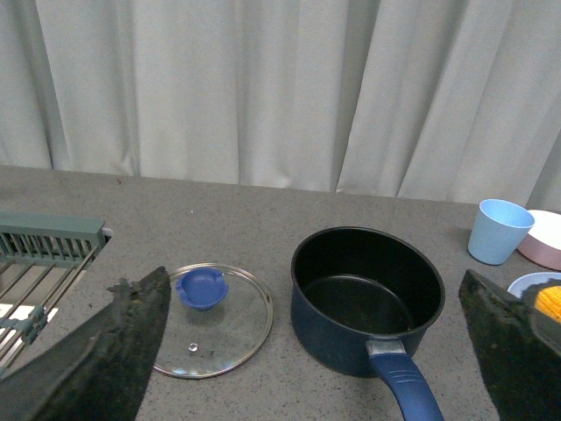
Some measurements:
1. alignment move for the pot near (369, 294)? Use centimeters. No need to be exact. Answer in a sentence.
Move the gripper 11cm to the right and 26cm down.
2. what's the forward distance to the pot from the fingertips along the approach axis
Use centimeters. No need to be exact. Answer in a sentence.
It's 28cm.
